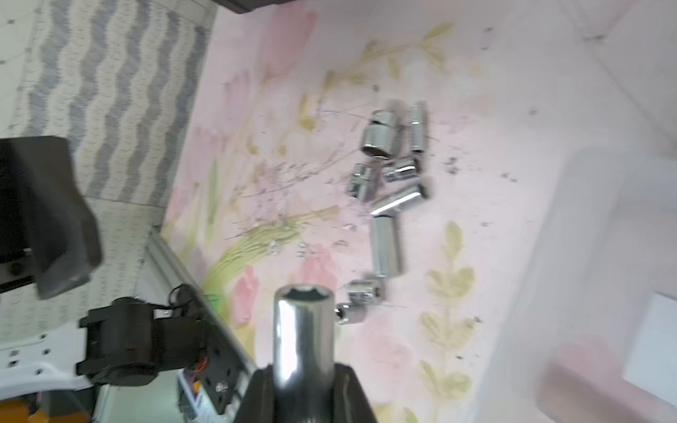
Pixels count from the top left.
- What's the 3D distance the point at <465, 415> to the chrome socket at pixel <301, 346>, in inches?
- 9.0 inches
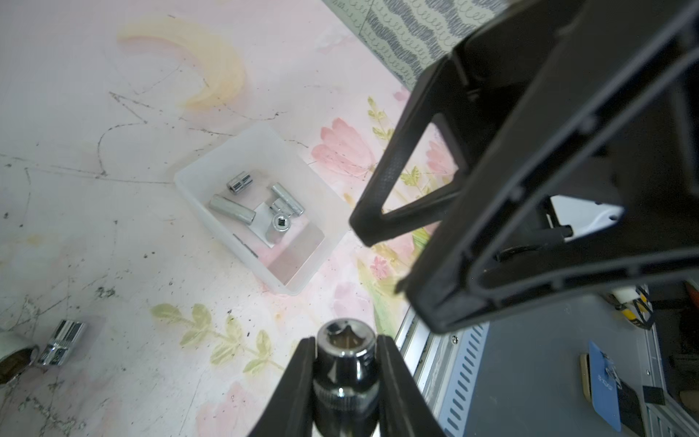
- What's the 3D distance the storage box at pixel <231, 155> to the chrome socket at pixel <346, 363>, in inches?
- 9.7 inches
